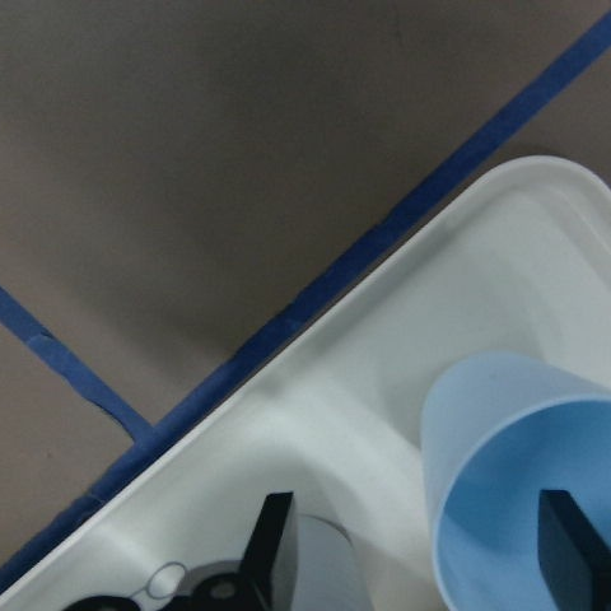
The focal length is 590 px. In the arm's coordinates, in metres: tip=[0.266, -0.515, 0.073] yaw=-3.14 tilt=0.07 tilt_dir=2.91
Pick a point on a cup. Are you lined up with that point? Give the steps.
Cup: pixel (503, 452)
Going straight down, the gripper lands at: (413, 512)
Gap right in the picture ≈ 0.044 m
Gap up in the picture ≈ -0.009 m, after correcting for the viewing angle (in raw pixels, the point is above the landing spot)
Picture right, in the arm's axes = (cos(yaw), sin(yaw)) = (cos(-3.14), sin(-3.14)) = (-1.000, -0.002)
Picture up, in the arm's axes = (-sin(yaw), cos(yaw)) = (0.002, -1.000)
Move = gap right × picture right + gap up × picture up = 0.044 × (-1.000, -0.002) + (-0.009) × (0.002, -1.000) = (-0.044, 0.009) m
Target = tip + move = (0.266, -0.515) + (-0.044, 0.009) = (0.222, -0.506) m
Distance to move = √((-0.044)² + 0.009²) = 0.045 m
Lined up (within 0.02 m)? 0.045 ≥ 0.02, so no
